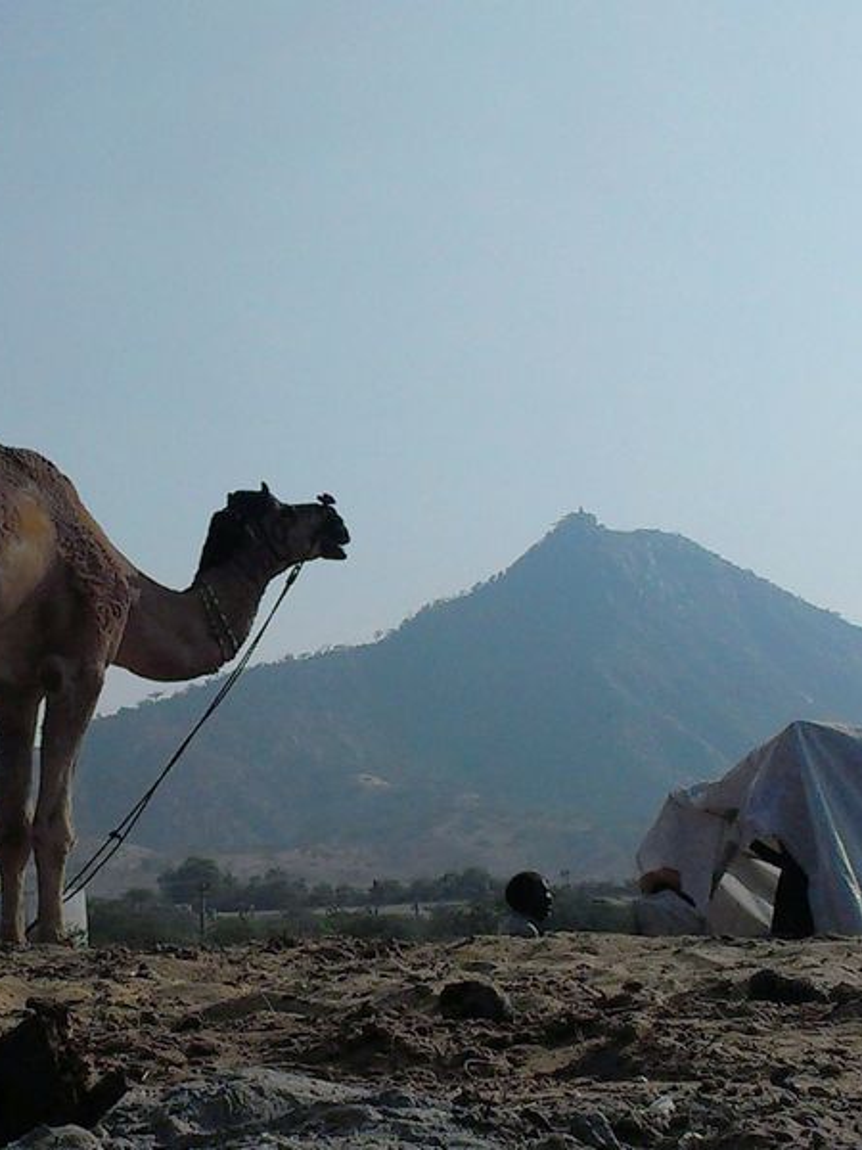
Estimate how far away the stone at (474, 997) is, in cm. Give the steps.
Opposite edges: (436, 999), (511, 1005)
Real span ≈ 28.3 cm
Span in the image = √((511 − 436)² + (1005 − 999)²) = 75 px
Focal length ≈ 1740 px
Depth = focal length × real span / span in the image = 1740 × 28.3 / 75 = 656.6 cm
